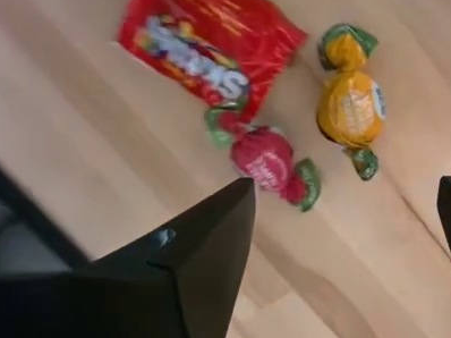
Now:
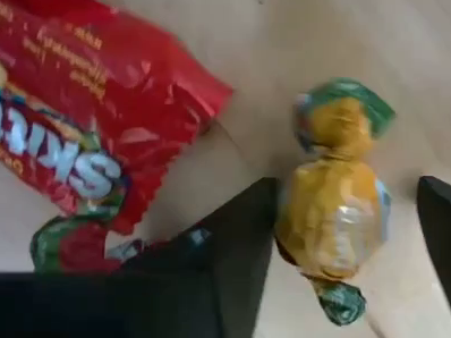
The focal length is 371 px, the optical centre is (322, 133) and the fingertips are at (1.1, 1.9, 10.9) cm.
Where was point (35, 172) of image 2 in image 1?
[200, 85]
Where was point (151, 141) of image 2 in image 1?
[262, 63]
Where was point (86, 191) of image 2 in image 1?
[227, 94]
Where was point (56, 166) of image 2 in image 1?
[212, 80]
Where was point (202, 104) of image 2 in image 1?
[290, 40]
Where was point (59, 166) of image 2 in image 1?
[214, 80]
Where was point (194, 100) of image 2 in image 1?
[286, 37]
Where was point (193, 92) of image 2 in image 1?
[286, 33]
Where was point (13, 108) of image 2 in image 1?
[192, 48]
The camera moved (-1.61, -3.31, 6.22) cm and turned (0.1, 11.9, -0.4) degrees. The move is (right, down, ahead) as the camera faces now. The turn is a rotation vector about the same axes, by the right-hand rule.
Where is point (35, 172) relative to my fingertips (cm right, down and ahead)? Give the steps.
Match in image 1: (200, 85)
Lens distortion: small
Without the rotation = (200, 85) rotated by (-0.1, -11.9, 0.4) degrees = (107, 80)
Parallax in y = 80 − 172 = -92 px
Pixels from centre = 80 − 133 = -53 px
Depth = (focal length × move down − pixels from centre × move ahead) / parallax = (371 × (-3.31) − (-53) × 6.22) / (-92) = (-1228.01 − (-329.66)) / (-92) = -898.35 / (-92) = 9.8 cm
Right of the camera = (x − centre x) × depth / focal length = (35 − 322) × 9.8 / 371 = -7.6 cm
Down from the camera = (y − centre y) × depth / focal length = (172 − 133) × 9.8 / 371 = 1.0 cm
From the fingertips = (right, down, depth) − fingertips = (-7.6, 1.0, 9.8) − (1.1, 1.9, 10.9) = (-8.7, -0.9, -1.1) cm
Between the fingers? no
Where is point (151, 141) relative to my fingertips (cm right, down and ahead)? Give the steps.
Match in image 1: (262, 63)
Lens distortion: small
Without the rotation = (262, 63) rotated by (-0.1, -11.9, 0.4) degrees = (180, 59)
Parallax in y = 59 − 141 = -82 px
Pixels from centre = 59 − 133 = -74 px
Depth = (focal length × move down − pixels from centre × move ahead) / parallax = (371 × (-3.31) − (-74) × 6.22) / (-82) = (-1228.01 − (-460.28)) / (-82) = -767.73 / (-82) = 9.4 cm
Right of the camera = (x − centre x) × depth / focal length = (151 − 322) × 9.4 / 371 = -4.3 cm
Down from the camera = (y − centre y) × depth / focal length = (141 − 133) × 9.4 / 371 = 0.2 cm
From the fingertips = (right, down, depth) − fingertips = (-4.3, 0.2, 9.4) − (1.1, 1.9, 10.9) = (-5.4, -1.7, -1.5) cm
Between the fingers? no
